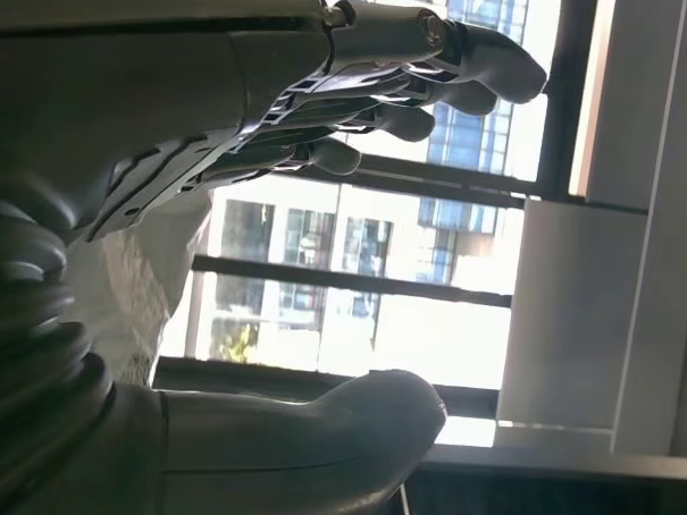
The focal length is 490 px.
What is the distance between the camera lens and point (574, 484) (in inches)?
13.04

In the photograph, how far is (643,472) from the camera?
1.061 ft

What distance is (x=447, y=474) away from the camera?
34.0 centimetres

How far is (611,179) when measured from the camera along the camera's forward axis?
1206 mm

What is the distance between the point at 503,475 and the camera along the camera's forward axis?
0.336 m

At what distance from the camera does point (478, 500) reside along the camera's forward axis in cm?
34.0

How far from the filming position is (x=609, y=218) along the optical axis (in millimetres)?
1247
